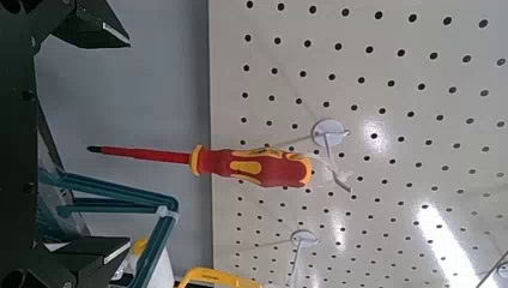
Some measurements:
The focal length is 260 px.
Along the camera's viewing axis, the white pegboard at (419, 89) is 10.0 in out.
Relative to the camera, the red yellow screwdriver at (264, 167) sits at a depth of 8.0 in.
